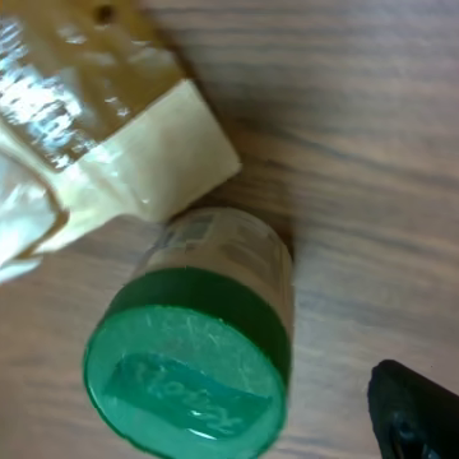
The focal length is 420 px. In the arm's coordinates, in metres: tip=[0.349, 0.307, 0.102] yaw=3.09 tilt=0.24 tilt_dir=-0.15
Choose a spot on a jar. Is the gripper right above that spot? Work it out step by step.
Jar: pixel (193, 344)
Where the gripper would land: (201, 324)
Gap right in the image: about -0.002 m
Gap up in the image: about -0.007 m
Image right, in the arm's axes = (cos(yaw), sin(yaw)) = (cos(3.09), sin(3.09)) = (-0.999, 0.052)
Image up, in the arm's axes = (-sin(yaw), cos(yaw)) = (-0.052, -0.999)
Move = gap right * image right + gap up * image up = -0.002 * (-0.999, 0.052) + (-0.007) * (-0.052, -0.999) = (0.002, 0.007) m
New position = tip + move = (0.349, 0.307) + (0.002, 0.007) = (0.351, 0.314) m
Distance to move = sqrt(0.002^2 + 0.007^2) = 0.007 m
Lined up (within 0.02 m)? 0.007 < 0.02, so yes
